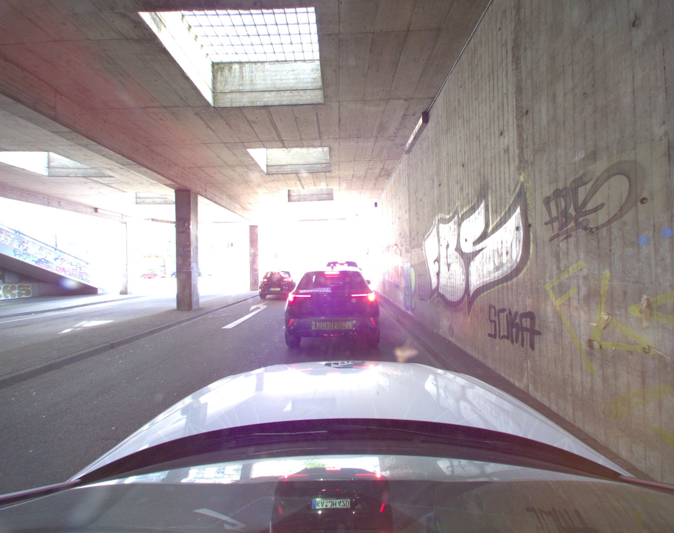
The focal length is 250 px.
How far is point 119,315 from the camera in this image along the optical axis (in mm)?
8349

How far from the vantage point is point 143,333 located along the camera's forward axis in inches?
223

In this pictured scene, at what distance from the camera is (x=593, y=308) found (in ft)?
6.73

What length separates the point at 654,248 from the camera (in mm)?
1666

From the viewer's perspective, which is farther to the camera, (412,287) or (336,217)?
(336,217)

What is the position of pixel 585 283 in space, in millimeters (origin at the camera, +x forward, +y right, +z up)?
(2136, 2063, -156)

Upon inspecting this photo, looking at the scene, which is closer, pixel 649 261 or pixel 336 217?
pixel 649 261

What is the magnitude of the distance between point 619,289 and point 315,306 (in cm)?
364

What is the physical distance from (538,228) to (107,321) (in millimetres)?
10476

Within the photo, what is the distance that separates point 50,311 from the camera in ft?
34.5

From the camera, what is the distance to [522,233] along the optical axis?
283 cm

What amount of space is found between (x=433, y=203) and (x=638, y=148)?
3.72 metres

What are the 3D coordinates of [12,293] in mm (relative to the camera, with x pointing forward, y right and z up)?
(12911, -16877, -1444)

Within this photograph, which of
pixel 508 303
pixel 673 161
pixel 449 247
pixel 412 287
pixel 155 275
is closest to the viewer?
pixel 673 161

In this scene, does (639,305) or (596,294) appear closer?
(639,305)

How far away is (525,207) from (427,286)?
341cm

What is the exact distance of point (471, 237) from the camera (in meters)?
3.94

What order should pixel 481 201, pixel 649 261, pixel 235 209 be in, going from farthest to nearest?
pixel 235 209 > pixel 481 201 > pixel 649 261

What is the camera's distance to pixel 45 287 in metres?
14.4

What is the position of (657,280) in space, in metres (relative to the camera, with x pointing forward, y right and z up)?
(1.64, 2.06, -0.10)

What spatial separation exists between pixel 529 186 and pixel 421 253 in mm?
3684

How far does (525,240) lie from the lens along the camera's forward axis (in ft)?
9.14

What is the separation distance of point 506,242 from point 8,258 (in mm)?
19089
